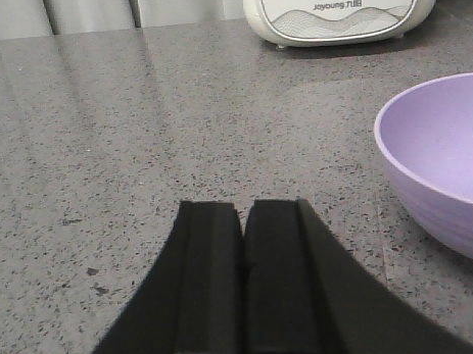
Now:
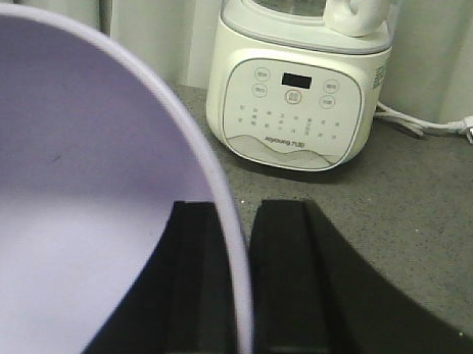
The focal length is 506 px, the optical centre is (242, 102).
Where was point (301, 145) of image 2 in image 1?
[358, 3]
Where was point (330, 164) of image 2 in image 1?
[398, 19]
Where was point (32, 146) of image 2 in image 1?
out of view
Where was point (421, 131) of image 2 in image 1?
out of view
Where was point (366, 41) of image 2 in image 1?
out of view
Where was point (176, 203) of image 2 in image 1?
on the gripper
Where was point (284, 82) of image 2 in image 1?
out of view
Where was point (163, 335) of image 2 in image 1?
on the gripper
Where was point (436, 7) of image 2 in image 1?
out of view
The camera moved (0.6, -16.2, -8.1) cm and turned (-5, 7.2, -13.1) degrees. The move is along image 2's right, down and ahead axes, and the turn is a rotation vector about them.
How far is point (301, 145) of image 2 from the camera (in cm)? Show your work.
In image 1: (358, 3)
Lens distortion: small
Corrected for the turn = (358, 3) rotated by (5, -7.2, 13.1) degrees = (319, -19)
Disparity in y = -19 - 145 = -164 px
Pixels from centre = -19 - 102 = -121 px
Depth = (focal length * move down - pixels from centre * move ahead) / disparity = (506 * (-16.2) - (-121) * (-8.1)) / (-164) = (-8197.2 - 980.1) / (-164) = -9177.3 / (-164) = 56.0 cm
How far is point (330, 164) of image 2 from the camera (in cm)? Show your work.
In image 1: (398, 19)
Lens distortion: small
Corrected for the turn = (398, 19) rotated by (5, -7.2, 13.1) degrees = (352, 7)
Disparity in y = 7 - 164 = -157 px
Pixels from centre = 7 - 102 = -95 px
Depth = (focal length * move down - pixels from centre * move ahead) / disparity = (506 * (-16.2) - (-95) * (-8.1)) / (-157) = (-8197.2 - 769.5) / (-157) = -8966.7 / (-157) = 57.1 cm
